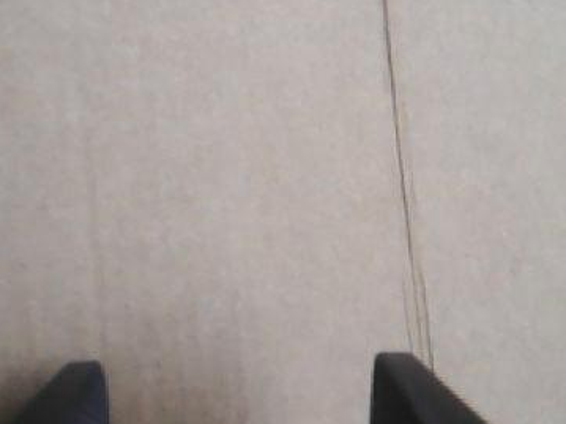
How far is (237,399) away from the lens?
0.15m

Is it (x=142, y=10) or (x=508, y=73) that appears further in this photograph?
(x=508, y=73)

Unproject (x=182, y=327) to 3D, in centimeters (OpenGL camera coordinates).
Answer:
(-1.9, -2.2, -14.9)

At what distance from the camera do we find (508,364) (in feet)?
0.65

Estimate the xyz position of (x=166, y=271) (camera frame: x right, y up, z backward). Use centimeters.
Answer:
(-2.2, -1.2, -14.9)

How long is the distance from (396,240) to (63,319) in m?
0.08

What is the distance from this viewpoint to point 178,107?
15.4 centimetres

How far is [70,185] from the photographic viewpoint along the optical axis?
0.14m

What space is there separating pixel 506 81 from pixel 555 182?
3.1cm

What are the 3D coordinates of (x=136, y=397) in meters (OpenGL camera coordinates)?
(-0.027, -0.034, -0.143)

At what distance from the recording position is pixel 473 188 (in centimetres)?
19.7

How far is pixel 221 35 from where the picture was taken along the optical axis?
16.1 cm

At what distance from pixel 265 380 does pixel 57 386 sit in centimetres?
6.1

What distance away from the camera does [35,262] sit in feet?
0.44

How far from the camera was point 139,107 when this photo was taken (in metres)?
0.15

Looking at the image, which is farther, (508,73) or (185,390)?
(508,73)

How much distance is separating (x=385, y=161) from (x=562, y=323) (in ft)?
0.23

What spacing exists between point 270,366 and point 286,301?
0.045 ft

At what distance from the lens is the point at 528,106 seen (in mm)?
212

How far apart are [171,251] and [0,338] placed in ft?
0.12
